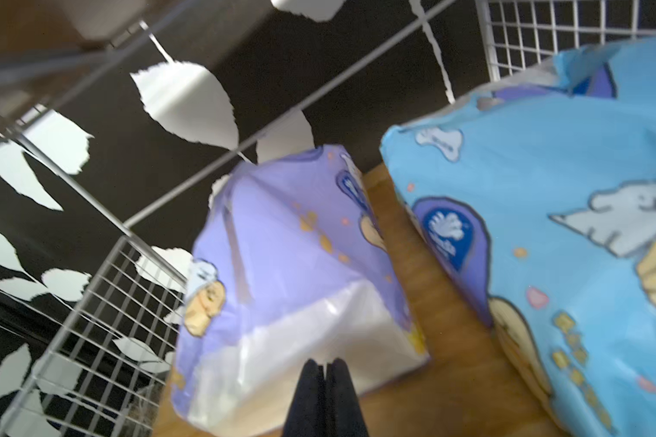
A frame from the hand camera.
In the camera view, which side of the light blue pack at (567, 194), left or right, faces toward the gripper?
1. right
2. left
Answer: 2.
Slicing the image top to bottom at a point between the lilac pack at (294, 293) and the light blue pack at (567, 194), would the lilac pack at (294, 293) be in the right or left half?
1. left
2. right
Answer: 1.
